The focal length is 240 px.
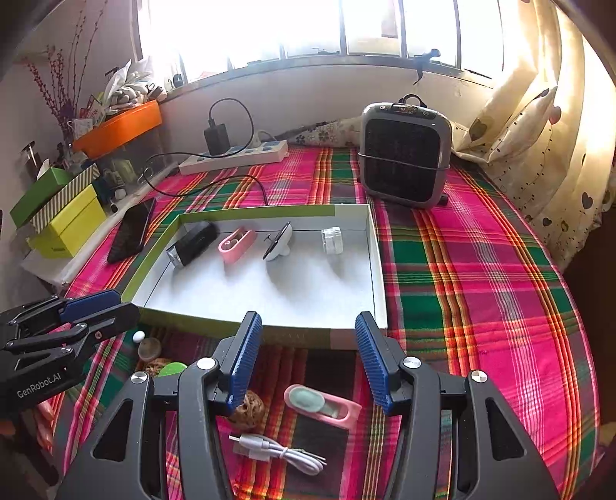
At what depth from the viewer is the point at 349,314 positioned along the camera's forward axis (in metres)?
0.191

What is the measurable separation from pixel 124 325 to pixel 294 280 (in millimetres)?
154

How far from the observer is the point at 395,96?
1.358 feet

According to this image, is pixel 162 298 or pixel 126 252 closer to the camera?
pixel 162 298

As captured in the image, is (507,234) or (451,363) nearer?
(451,363)

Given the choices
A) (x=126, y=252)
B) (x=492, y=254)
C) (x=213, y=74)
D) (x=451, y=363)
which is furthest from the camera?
(x=213, y=74)

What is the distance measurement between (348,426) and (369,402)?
0.031m

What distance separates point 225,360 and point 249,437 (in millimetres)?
85

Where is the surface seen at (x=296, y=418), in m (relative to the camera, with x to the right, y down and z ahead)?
(-0.007, 0.111, 0.136)

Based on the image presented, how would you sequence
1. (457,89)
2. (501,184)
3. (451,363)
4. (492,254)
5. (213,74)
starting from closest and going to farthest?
(451,363), (492,254), (501,184), (457,89), (213,74)

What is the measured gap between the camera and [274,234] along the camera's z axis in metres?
0.273

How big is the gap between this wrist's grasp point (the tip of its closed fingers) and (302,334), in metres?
0.030

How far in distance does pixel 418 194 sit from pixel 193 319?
0.920 feet

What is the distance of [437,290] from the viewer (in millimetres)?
198

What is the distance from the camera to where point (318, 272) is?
0.749 feet

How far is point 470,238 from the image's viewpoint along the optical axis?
0.241 metres

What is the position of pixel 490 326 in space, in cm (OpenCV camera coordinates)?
(16.7, 6.2, 16.0)

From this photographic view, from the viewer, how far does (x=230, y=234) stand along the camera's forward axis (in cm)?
28.3

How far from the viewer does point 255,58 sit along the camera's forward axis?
1.348 feet

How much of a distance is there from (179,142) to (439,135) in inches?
25.75

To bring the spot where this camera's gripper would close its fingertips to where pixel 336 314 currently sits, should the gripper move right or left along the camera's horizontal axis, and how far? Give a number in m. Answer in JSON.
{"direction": "right", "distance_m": 0.024}

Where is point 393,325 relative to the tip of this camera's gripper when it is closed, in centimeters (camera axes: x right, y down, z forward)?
(7.0, 1.9, 5.1)

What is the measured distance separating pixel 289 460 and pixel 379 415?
68mm

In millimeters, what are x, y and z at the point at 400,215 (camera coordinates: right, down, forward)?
(121, -55, 284)

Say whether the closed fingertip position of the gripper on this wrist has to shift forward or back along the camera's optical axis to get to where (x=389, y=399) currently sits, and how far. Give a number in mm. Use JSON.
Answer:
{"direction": "back", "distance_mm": 65}

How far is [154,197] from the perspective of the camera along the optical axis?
42.0 cm

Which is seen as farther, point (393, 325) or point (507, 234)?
point (507, 234)
